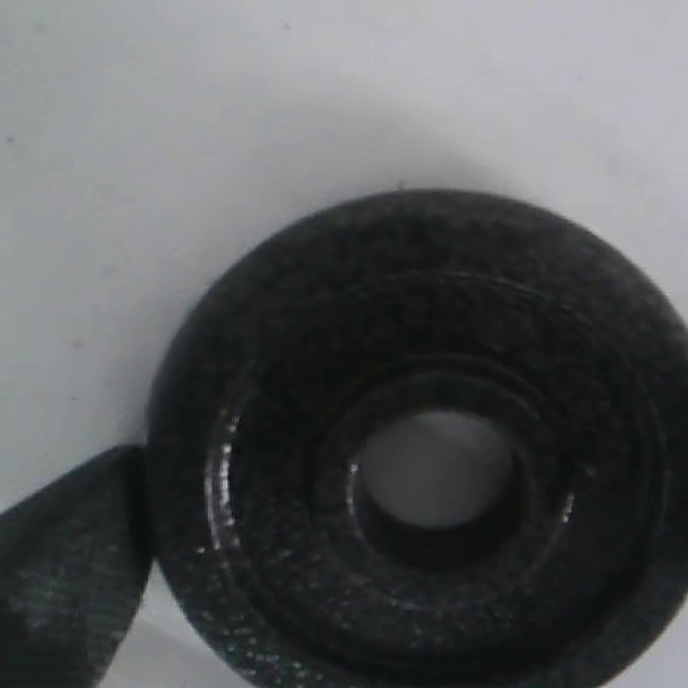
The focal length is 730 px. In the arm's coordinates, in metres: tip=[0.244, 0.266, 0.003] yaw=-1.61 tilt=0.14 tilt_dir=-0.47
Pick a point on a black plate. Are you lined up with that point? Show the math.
Black plate: at (440, 312)
Where the gripper would land: (450, 493)
Gap right in the image ≈ -0.003 m
Gap up in the image ≈ 0.034 m
Image right, in the arm's axes = (cos(yaw), sin(yaw)) = (cos(-1.61), sin(-1.61)) = (-0.039, -0.999)
Image up, in the arm's axes = (-sin(yaw), cos(yaw)) = (0.999, -0.039)
Move = gap right · image right + gap up · image up = -0.003 · (-0.039, -0.999) + 0.034 · (0.999, -0.039) = (0.034, 0.002) m
Target = tip + move = (0.244, 0.266) + (0.034, 0.002) = (0.278, 0.268) m
Length of the move = √(0.034² + 0.002²) = 0.034 m
Lined up (within 0.02 m)? 0.034 ≥ 0.02, so no
